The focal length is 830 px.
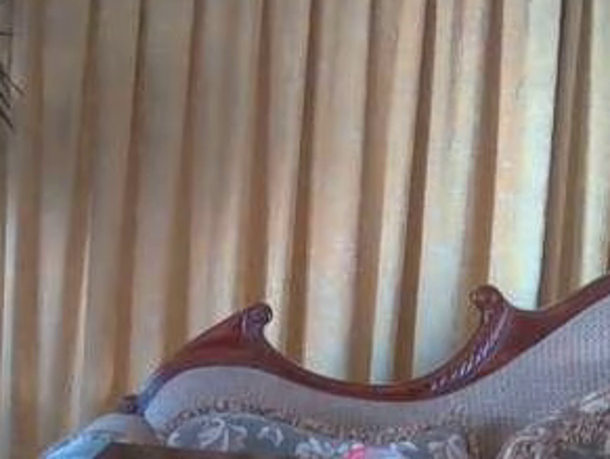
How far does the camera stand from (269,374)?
205.6cm

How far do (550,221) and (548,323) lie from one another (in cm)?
58.5

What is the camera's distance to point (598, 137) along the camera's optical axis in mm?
2668

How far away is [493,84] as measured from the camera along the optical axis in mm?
2646

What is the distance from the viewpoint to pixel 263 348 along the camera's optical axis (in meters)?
2.092

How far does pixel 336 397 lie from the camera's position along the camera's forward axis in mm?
2046

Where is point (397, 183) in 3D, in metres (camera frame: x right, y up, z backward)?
(0.276, 0.136, -2.630)

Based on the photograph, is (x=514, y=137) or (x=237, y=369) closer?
(x=237, y=369)

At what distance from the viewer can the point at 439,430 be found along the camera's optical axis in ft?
6.193

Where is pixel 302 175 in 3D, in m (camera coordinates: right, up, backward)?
(-0.013, 0.166, -2.642)

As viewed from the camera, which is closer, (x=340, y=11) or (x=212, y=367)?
(x=212, y=367)

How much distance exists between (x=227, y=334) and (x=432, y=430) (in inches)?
21.69

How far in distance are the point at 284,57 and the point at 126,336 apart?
3.326 ft

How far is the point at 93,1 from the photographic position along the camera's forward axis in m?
2.655

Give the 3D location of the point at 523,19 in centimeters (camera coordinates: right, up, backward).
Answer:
(63.9, 61.7, -264.1)

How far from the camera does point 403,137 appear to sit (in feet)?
8.643

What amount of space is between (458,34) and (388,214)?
0.577 m

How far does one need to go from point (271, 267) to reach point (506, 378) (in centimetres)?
86.2

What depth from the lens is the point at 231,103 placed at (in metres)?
2.648

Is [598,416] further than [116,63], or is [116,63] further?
[116,63]

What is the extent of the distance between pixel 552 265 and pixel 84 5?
5.477 ft
